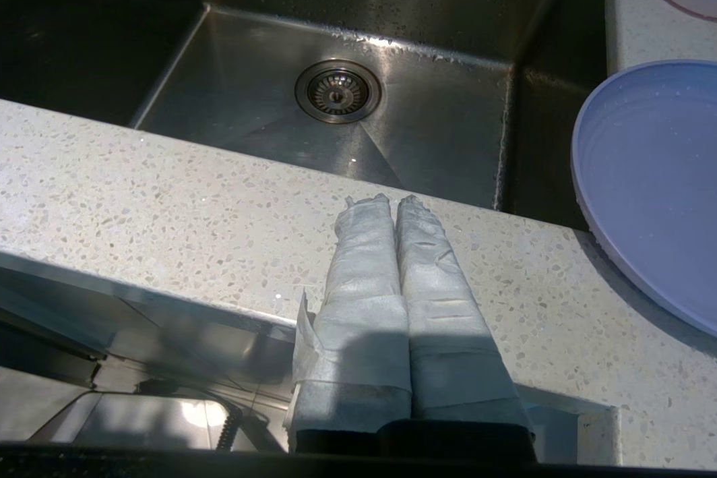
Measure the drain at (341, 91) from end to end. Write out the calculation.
Physical span: about 12.2 cm
Edges: (295, 91), (379, 91)
Apparent span = 379 - 295 = 84 px
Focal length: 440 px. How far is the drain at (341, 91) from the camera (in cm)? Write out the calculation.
Distance from the camera = focal length * physical span / apparent span = 440 * 12.2 / 84 = 63.9 cm
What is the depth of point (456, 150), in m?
0.584
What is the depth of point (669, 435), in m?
0.203
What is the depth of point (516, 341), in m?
0.224
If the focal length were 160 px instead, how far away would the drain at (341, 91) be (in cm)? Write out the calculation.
Distance from the camera = focal length * physical span / apparent span = 160 * 12.2 / 84 = 23.2 cm
